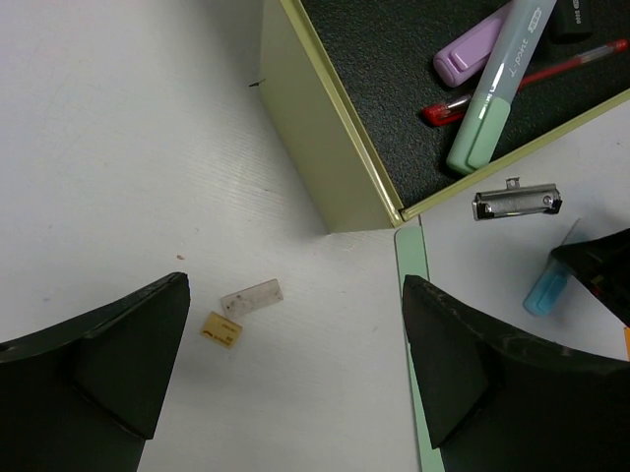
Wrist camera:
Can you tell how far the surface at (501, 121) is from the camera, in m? Close to 0.218 metres.
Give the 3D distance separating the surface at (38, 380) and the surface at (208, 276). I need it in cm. Close to 29.5 centimetres.
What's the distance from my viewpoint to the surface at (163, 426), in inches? Depth: 13.9 inches.
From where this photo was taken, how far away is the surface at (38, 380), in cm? It's 6.8 centimetres away.
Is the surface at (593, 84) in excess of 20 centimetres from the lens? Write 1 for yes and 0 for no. 1
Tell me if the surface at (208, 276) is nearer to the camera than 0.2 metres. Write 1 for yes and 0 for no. 0
